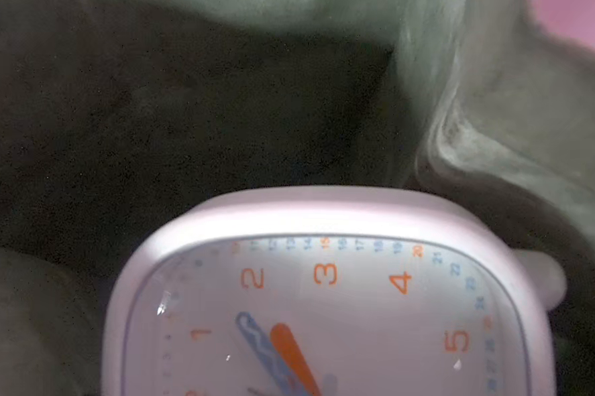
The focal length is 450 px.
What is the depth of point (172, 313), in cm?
9.3
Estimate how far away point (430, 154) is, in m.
0.109
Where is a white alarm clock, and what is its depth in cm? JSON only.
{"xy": [327, 356], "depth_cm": 9.3}
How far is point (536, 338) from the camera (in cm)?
8.8
